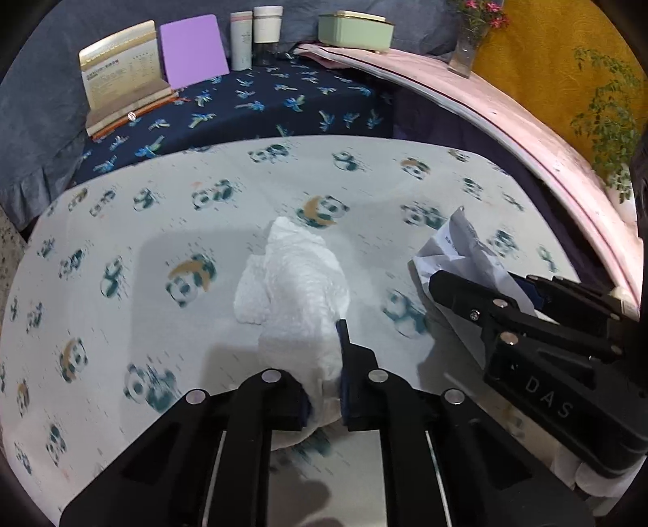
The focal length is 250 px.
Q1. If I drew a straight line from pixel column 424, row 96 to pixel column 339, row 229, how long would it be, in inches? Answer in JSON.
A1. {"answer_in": 16.1}

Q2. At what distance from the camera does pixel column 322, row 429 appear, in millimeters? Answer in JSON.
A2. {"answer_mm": 100}

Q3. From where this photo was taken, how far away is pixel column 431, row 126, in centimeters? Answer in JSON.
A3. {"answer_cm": 51.5}

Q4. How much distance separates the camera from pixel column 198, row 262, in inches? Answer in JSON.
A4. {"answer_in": 5.7}

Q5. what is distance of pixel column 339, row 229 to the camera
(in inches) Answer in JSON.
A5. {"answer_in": 6.6}

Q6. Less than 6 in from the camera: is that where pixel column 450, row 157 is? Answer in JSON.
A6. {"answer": false}

